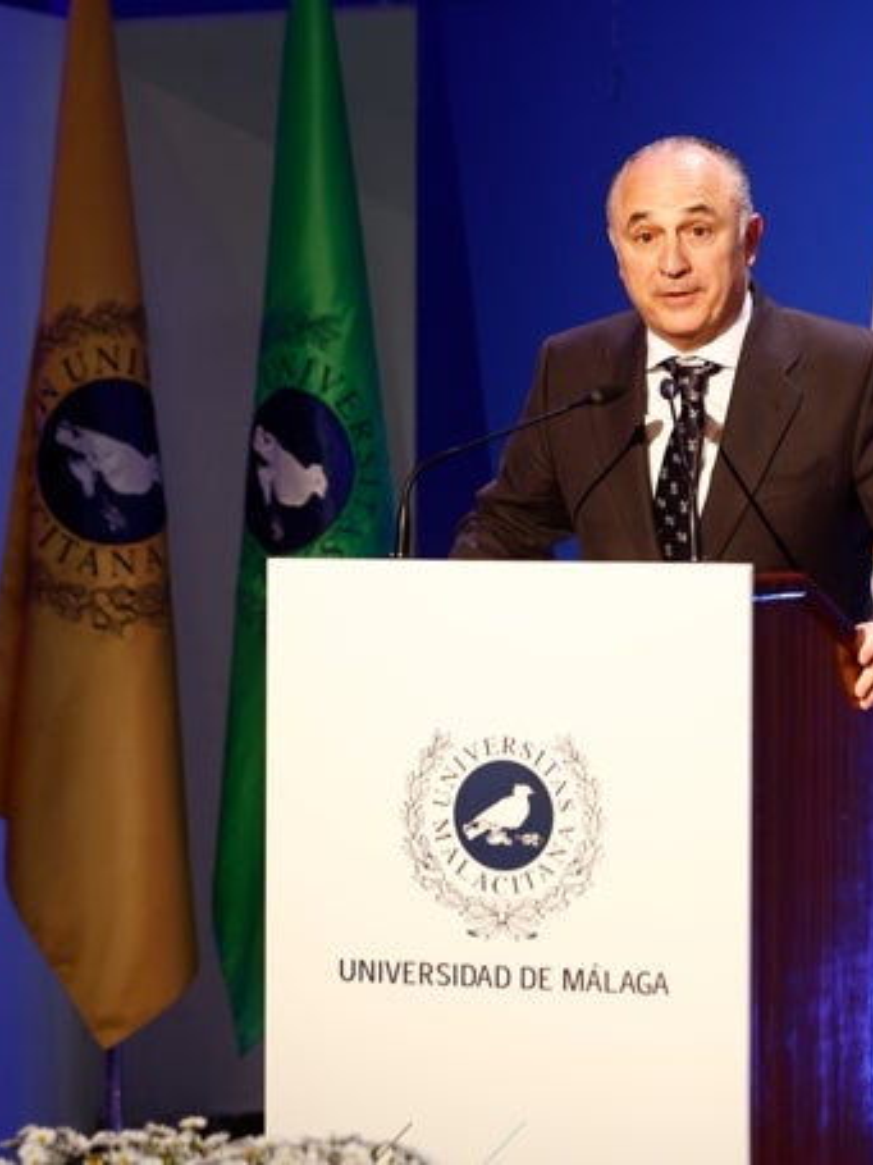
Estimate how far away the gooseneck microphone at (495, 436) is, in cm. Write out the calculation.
Edge pixels: (394, 557), (618, 386)
Physical span across the view ≈ 29.6 cm
Apparent span = √((618 - 394)² + (557 - 386)²) = 282 px
Focal length ≈ 4200 px
Distance from the camera = focal length · physical span / apparent span = 4200 · 29.6 / 282 = 440.9 cm
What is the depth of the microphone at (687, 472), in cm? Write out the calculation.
Edge pixels: (699, 364), (699, 558)
Physical span across the view ≈ 24.9 cm
Apparent span = 558 - 364 = 194 px
Distance from the camera = focal length · physical span / apparent span = 4200 · 24.9 / 194 = 539.1 cm
